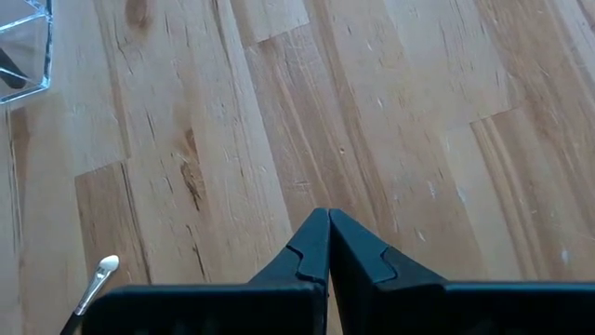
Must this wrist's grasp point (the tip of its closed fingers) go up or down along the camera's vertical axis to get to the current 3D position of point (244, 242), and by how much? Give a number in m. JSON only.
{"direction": "down", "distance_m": 0.023}

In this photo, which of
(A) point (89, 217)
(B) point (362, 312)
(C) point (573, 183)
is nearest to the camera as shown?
(B) point (362, 312)

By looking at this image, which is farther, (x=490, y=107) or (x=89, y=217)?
(x=89, y=217)

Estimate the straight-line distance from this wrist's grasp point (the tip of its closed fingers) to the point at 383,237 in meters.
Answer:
0.060

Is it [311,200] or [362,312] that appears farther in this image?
[311,200]

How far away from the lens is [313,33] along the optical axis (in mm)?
180

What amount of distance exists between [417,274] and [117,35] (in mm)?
239

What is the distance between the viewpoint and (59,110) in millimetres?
208

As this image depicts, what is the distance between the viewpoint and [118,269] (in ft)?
0.601

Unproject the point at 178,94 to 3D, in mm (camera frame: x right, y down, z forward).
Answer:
(-79, -48, 192)

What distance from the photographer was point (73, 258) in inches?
7.48

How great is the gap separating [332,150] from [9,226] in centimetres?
22.3

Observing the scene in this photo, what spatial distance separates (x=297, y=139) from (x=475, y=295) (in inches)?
5.67

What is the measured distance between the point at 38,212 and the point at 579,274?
12.28 inches

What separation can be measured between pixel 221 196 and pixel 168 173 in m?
0.039

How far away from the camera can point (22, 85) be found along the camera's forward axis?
21.5cm

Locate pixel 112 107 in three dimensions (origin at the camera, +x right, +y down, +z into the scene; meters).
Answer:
(-0.127, -0.042, 0.200)

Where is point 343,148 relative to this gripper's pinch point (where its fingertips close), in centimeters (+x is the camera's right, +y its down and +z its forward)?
(1.2, -3.0, 5.8)

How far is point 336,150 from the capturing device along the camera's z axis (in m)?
0.168

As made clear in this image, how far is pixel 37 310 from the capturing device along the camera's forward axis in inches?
7.48

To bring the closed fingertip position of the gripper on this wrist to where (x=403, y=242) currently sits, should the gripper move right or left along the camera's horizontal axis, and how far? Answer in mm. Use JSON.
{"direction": "right", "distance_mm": 41}

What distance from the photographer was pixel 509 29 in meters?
0.160

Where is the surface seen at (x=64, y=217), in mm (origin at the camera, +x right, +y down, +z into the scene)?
(-156, 31, 195)

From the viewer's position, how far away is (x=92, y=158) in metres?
0.197

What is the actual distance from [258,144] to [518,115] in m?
0.138

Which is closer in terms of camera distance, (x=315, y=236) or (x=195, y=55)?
(x=315, y=236)

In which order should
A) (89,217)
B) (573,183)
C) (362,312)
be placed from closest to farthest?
(362,312) → (573,183) → (89,217)
